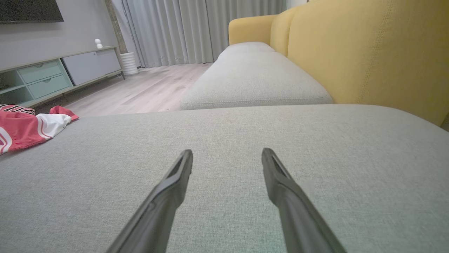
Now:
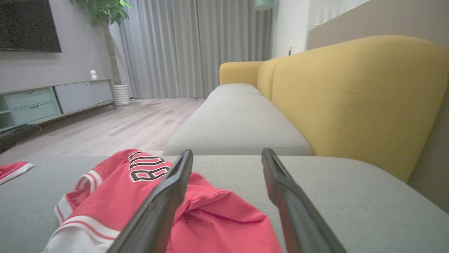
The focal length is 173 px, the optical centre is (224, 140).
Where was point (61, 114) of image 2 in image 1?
[73, 86]
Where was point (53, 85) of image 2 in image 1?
[61, 57]
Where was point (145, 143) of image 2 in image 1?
[158, 109]
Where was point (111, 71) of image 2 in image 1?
[115, 39]
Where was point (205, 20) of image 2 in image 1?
out of view
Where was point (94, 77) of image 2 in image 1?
[99, 46]
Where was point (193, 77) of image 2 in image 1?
[200, 39]
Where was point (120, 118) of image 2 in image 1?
[131, 87]
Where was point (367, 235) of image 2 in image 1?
[400, 167]
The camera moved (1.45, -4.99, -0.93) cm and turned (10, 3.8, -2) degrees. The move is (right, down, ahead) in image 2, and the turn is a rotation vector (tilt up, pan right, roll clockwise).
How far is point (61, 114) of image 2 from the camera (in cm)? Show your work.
Match in image 1: (73, 86)
Lens distortion: too large to triangulate
Depth by eye ≈ 192.7 cm
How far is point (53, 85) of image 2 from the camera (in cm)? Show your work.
Match in image 1: (61, 57)
Lens distortion: too large to triangulate
Depth by eye ≈ 180.8 cm
